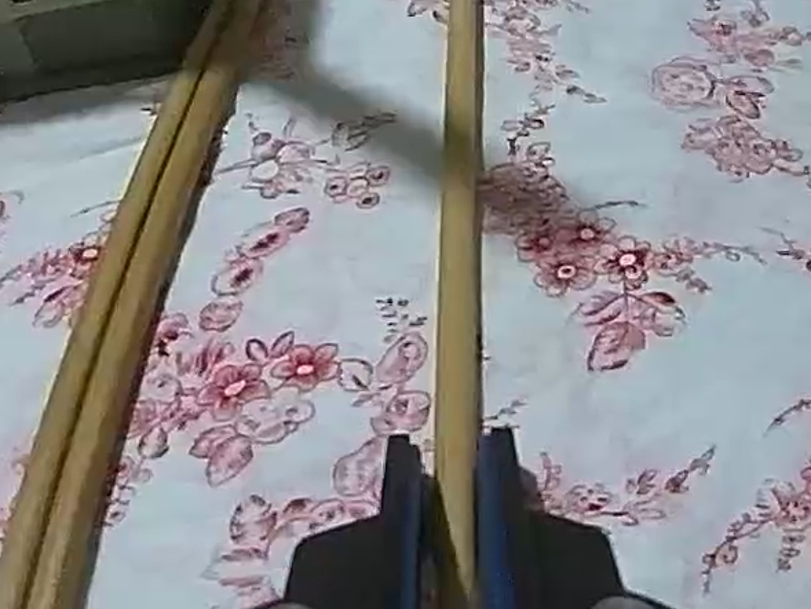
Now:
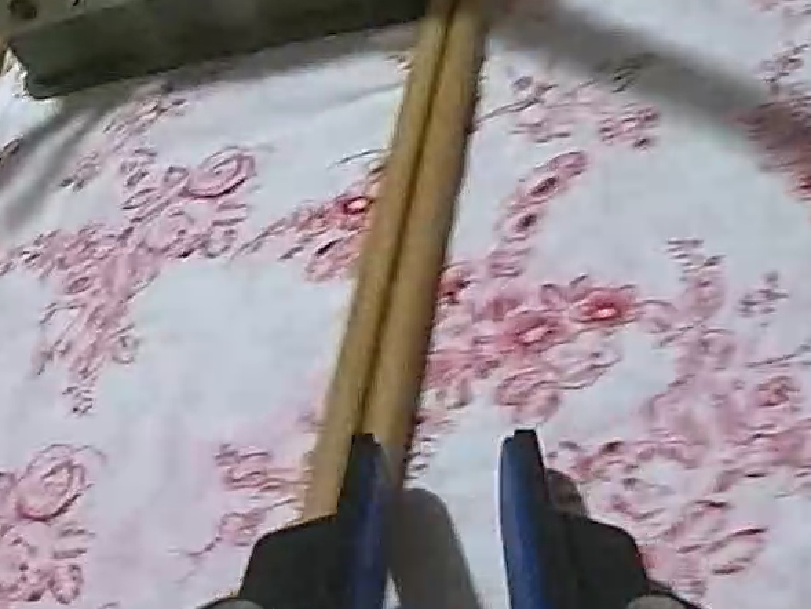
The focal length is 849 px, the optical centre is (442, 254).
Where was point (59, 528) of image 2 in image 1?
out of view
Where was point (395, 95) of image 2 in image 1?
[138, 148]
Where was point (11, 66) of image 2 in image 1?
out of view
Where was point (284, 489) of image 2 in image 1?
out of view
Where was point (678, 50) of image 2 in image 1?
[420, 109]
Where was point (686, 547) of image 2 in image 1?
hidden
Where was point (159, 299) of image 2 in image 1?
out of view
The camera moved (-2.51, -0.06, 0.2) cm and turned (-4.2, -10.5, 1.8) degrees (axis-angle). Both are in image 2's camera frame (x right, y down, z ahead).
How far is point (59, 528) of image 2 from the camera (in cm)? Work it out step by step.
In image 1: out of view, so can't triangulate
Depth by eye ≈ 14.8 cm
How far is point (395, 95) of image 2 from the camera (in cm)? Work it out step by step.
In image 1: (138, 148)
Lens distortion: too large to triangulate
Depth by eye ≈ 19.6 cm
